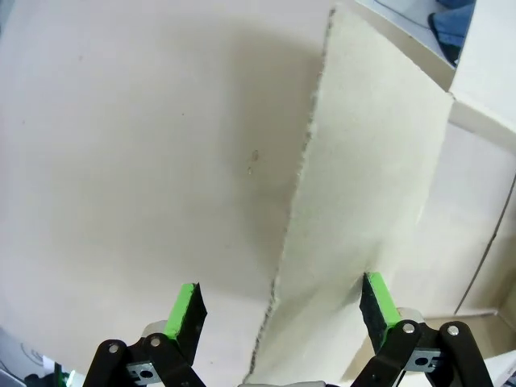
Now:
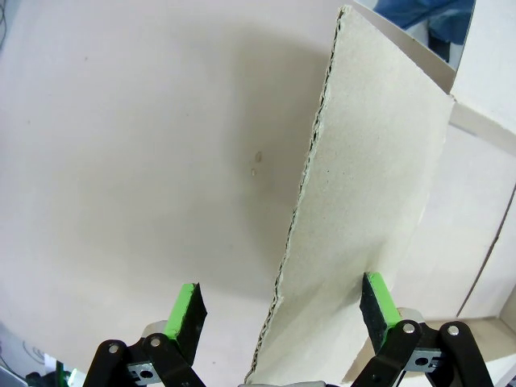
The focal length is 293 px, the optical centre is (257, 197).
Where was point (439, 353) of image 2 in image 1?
on the gripper
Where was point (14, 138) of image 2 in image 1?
[9, 140]
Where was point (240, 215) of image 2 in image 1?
[237, 215]
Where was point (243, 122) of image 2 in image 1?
[238, 122]
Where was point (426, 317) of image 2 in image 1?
[425, 315]
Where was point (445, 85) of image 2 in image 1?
[444, 83]
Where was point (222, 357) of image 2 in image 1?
[221, 356]
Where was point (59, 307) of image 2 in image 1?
[57, 309]
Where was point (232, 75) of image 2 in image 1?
[227, 74]
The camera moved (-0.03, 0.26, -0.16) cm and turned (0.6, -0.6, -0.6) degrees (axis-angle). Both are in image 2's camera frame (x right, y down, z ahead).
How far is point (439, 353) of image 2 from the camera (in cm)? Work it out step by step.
Match in image 1: it moves with the camera, so can't triangulate
Depth by eye ~ 8.0 cm
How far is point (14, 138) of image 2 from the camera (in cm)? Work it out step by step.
Match in image 1: (9, 140)
Lens distortion: too large to triangulate
Depth by eye ~ 23.9 cm
